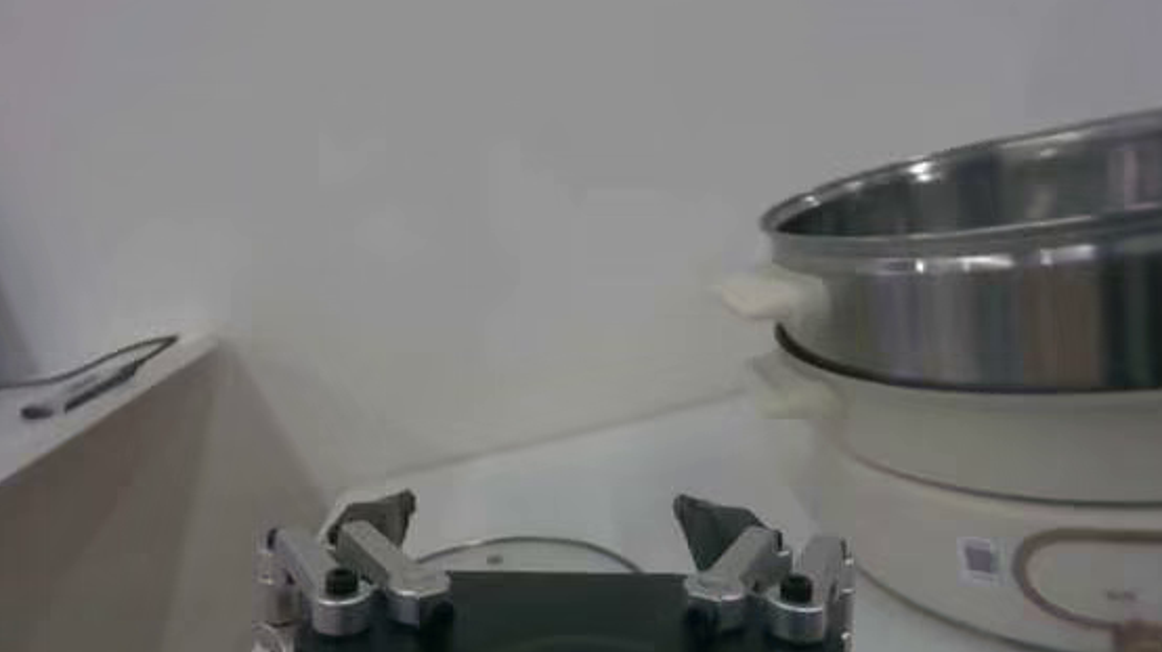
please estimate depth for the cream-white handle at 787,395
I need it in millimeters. About 405 mm
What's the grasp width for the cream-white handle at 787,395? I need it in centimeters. About 3.2 cm
